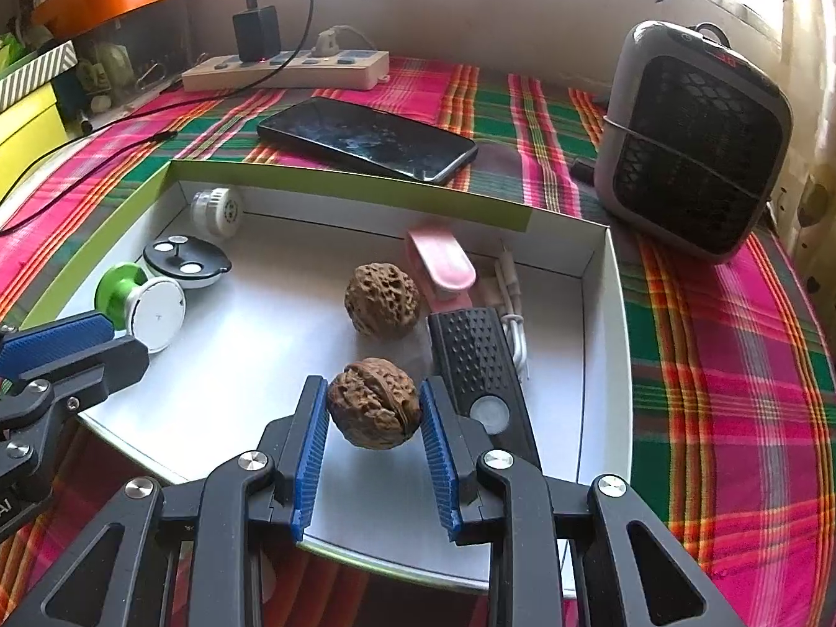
In the OpenGL convention, where the camera looks down the negative z axis, which object has a z value nearer to zero, the black tablet @ column 367, row 139 or the walnut @ column 374, row 408?
the walnut

With zero at the image's left edge, would a horizontal ruler reading at the grey heater @ column 678, row 137 exceed one at the power strip @ column 357, row 69?
yes

If the image is given a quarter turn counterclockwise, would the walnut @ column 374, row 408 end up above or below the grey heater @ column 678, row 137?
below

